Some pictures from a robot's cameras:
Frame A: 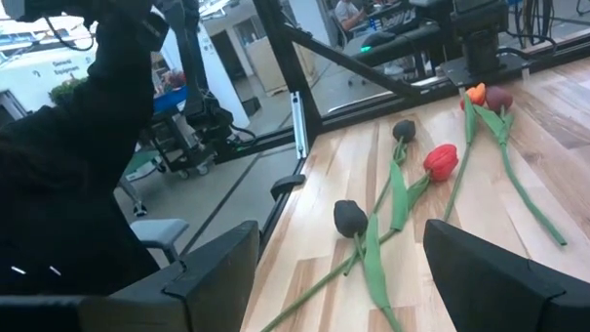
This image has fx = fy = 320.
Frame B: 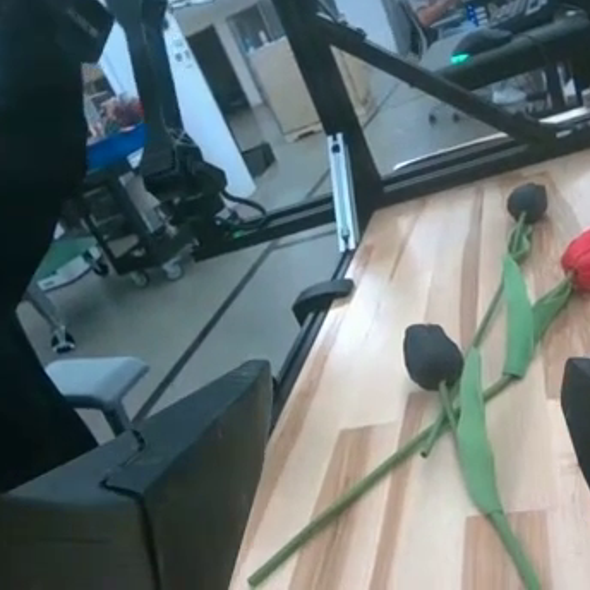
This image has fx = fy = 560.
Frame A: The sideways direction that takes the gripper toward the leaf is right.
